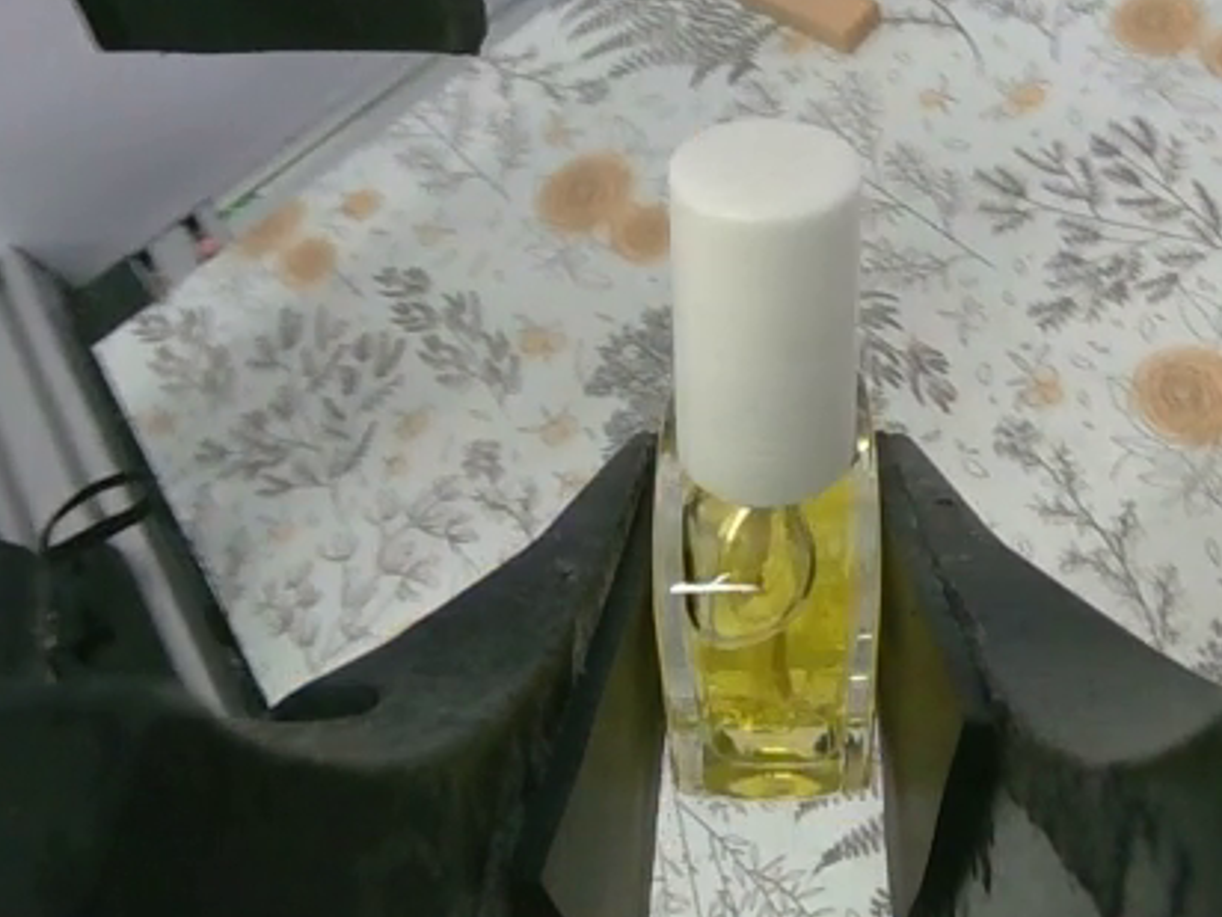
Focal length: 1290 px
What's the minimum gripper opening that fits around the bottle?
2 centimeters
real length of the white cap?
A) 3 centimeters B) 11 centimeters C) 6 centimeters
A) 3 centimeters
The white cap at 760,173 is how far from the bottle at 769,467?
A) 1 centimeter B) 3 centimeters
B) 3 centimeters
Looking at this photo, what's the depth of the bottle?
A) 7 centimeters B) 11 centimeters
B) 11 centimeters
